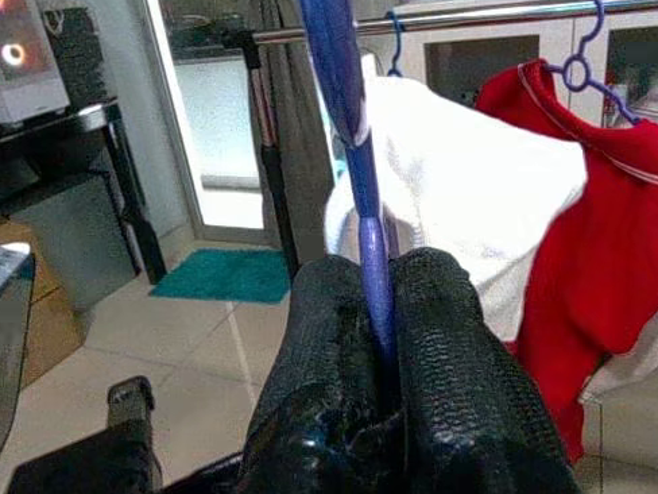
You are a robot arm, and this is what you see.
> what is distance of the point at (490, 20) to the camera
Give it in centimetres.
63.0 centimeters.
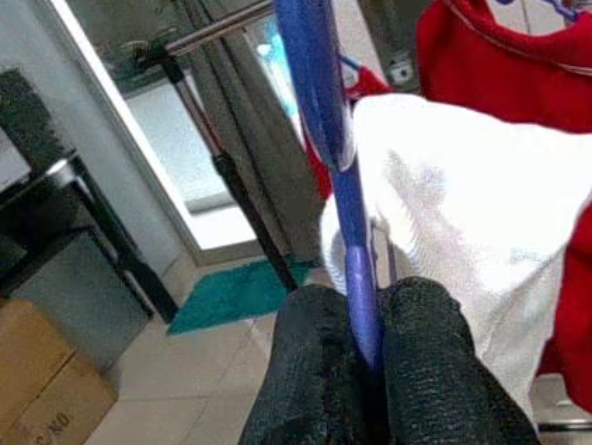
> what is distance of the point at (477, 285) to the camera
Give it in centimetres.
14.7 centimeters.
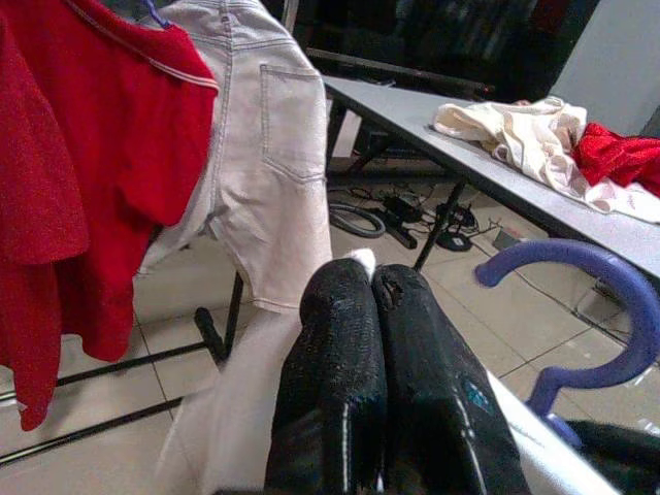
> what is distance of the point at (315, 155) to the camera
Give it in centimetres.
61.3 centimeters.
